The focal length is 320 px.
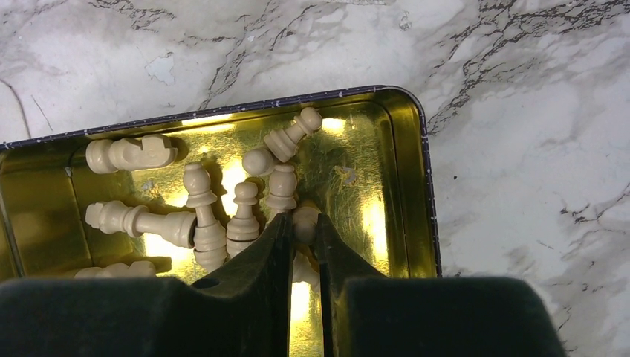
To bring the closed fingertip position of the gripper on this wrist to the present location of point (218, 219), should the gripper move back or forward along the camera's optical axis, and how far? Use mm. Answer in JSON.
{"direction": "forward", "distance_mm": 21}

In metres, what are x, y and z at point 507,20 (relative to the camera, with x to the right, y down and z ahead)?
(0.096, -0.080, 0.160)

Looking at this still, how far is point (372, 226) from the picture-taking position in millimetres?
170

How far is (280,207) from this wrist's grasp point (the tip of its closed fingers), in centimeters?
1.4

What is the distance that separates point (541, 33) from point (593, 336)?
17.1 centimetres

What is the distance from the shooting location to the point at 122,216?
0.155 meters

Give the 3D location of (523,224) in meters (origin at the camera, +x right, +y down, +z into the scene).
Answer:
(0.112, 0.024, 0.174)

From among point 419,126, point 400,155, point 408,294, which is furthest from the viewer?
point 400,155

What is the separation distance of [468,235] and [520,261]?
3.4 centimetres

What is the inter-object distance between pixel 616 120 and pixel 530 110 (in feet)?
0.149

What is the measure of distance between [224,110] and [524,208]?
0.528 feet

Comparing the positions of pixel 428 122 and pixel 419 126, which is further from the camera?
pixel 428 122

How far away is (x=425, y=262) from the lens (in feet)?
0.457

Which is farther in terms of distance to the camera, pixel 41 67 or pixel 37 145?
pixel 41 67

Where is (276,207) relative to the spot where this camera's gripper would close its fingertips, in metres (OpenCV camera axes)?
(-0.014, -0.006, 0.005)

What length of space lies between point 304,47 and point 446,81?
7.5 centimetres

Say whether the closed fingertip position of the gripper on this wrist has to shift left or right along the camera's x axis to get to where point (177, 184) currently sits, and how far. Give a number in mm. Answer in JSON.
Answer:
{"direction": "left", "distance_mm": 68}

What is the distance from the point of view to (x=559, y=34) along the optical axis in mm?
161

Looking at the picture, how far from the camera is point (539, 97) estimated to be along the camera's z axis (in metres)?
0.165

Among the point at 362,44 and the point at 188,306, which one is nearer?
the point at 188,306

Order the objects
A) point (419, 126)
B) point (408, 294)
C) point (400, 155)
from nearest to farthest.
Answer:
1. point (408, 294)
2. point (419, 126)
3. point (400, 155)

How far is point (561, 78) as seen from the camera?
0.536ft

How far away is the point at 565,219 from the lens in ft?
0.570

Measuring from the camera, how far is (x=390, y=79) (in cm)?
16.4

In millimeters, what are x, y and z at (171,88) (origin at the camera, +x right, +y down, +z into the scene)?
(-75, -47, 165)

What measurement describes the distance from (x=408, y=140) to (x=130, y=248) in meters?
0.154

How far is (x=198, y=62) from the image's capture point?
0.163 metres
